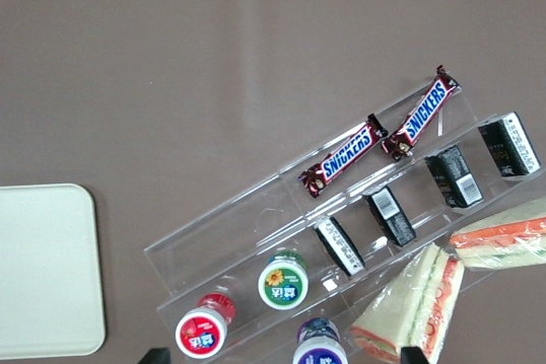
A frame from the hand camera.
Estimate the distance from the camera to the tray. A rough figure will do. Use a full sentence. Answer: In this image, the depth of the tray is roughly 24 inches.
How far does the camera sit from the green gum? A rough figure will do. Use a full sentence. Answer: The green gum appears at a camera distance of 17 inches.
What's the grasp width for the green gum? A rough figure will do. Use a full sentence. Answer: The green gum is approximately 2 inches in width.
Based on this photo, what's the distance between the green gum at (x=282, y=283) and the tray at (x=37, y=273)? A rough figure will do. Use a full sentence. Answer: As the crow flies, the green gum to the tray is 17 inches.
